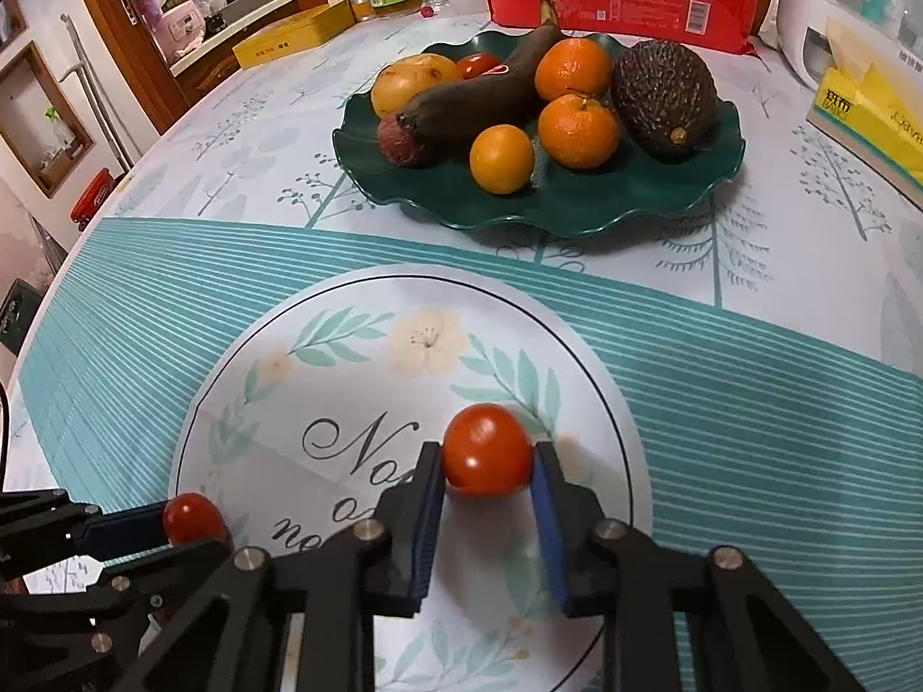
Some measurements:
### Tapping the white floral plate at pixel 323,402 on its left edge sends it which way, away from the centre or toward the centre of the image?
toward the centre

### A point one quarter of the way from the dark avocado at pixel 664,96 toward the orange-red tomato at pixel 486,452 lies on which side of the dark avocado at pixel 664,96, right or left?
left

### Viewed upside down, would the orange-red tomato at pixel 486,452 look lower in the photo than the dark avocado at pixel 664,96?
no

